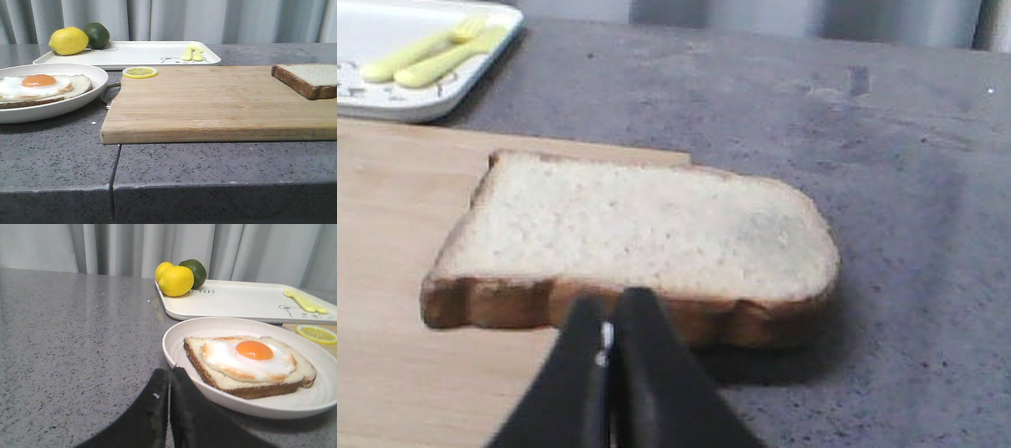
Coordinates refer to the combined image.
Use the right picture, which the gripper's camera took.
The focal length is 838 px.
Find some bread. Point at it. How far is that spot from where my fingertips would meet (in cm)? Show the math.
Where the fingertips would meet: at (626, 356), depth ≈ 11.7 cm
Bread: at (637, 242), depth ≈ 30.2 cm
Ahead = object depth - fingertip depth = 30.2 - 11.7 = 18.5 cm
Right of the fingertips ≈ 0.8 cm
Down from the fingertips ≈ 1.0 cm
Straight-line distance = √(ahead² + right² + down²) = √(18.5² + 0.8² + 1.0²) = 18.5 cm
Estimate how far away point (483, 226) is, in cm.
30.3
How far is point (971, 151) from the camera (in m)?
0.49
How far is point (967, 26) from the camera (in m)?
0.73
